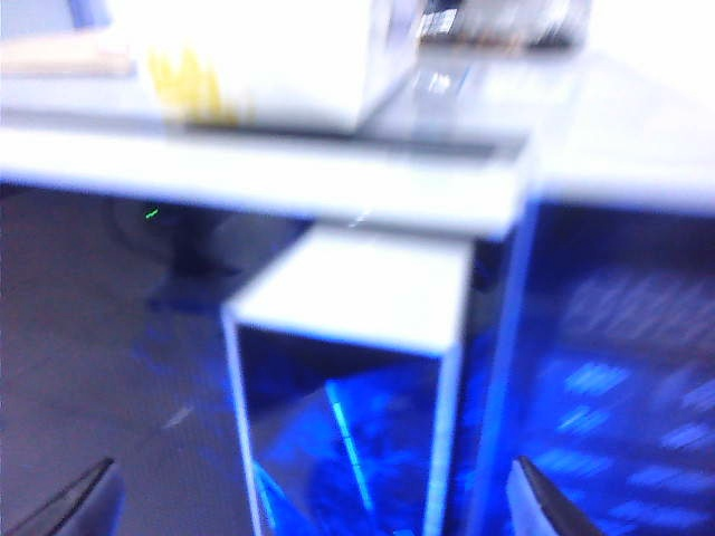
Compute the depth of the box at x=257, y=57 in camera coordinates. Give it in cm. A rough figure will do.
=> 13
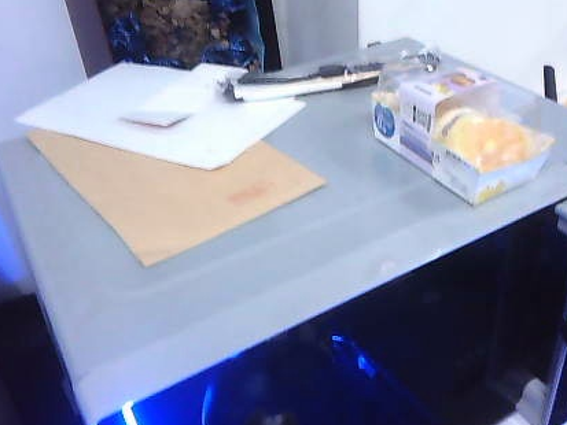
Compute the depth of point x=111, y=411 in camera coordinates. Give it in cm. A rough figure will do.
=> 32
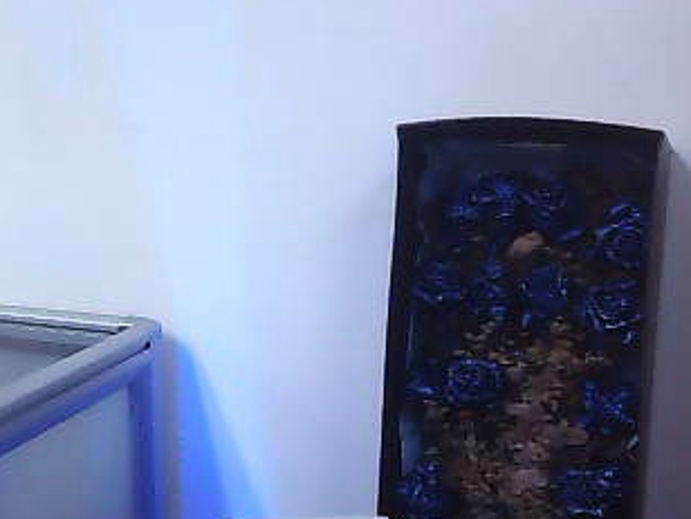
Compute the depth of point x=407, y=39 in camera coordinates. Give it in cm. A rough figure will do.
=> 98
